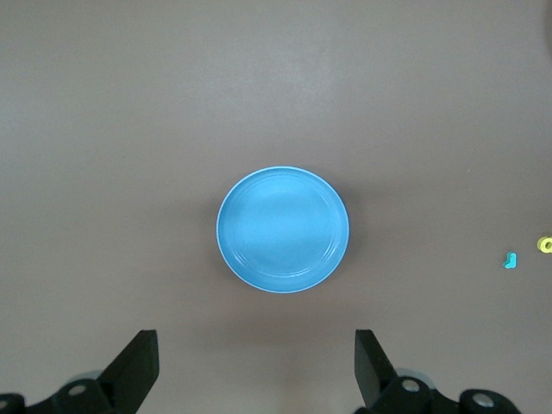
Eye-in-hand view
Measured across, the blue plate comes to 19.6 centimetres.
